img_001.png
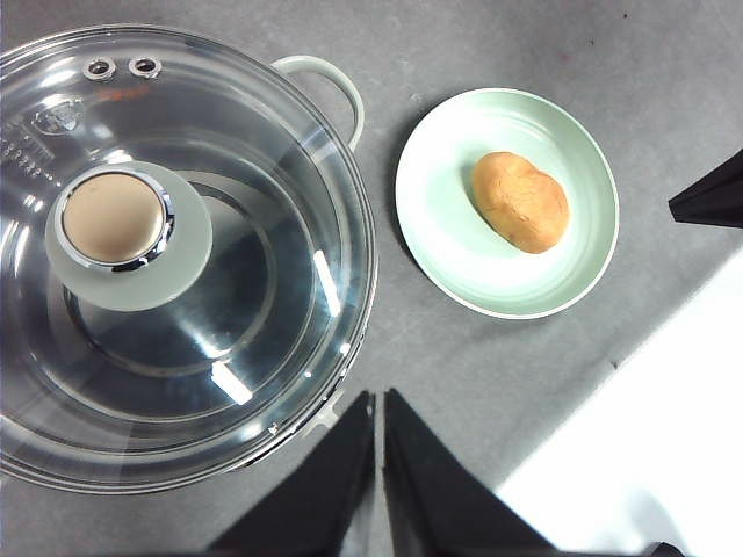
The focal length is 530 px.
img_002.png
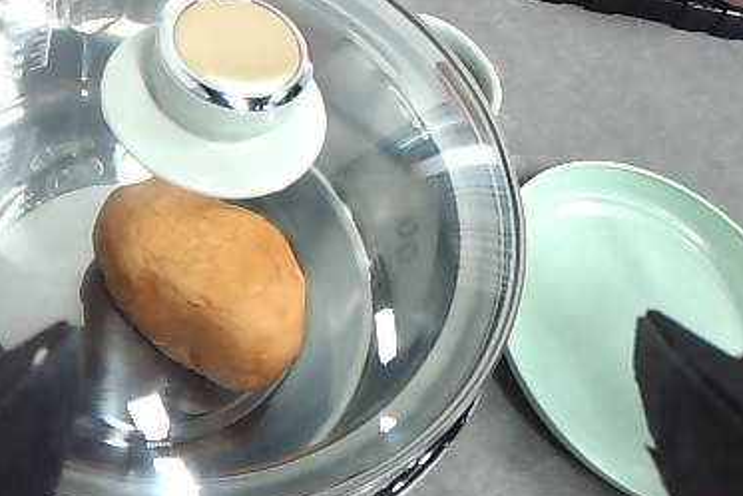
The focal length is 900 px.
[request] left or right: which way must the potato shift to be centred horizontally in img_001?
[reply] Left.
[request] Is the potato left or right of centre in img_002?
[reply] Left.
